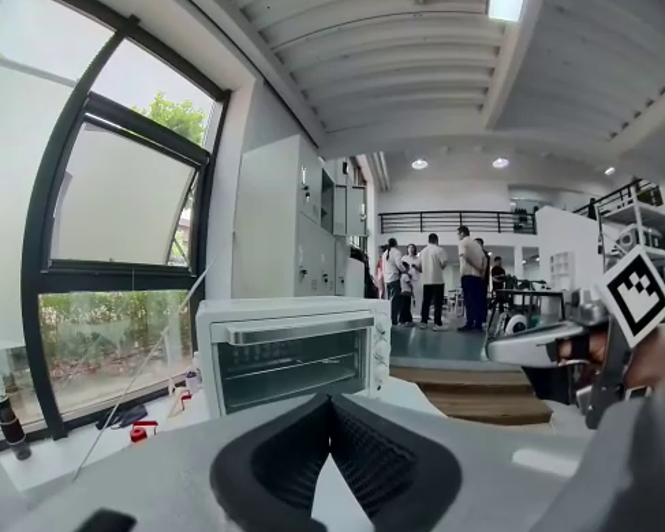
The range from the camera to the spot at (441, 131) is 1.92 meters.
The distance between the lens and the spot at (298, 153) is 1.03 meters.
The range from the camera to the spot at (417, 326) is 3.45 meters.
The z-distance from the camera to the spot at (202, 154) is 1.19 meters.
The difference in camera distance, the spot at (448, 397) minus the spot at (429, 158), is -4.62 meters.
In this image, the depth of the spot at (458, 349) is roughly 2.11 meters.
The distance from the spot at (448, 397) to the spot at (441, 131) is 2.61 meters.
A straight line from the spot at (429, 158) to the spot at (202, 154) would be 6.76 meters long.
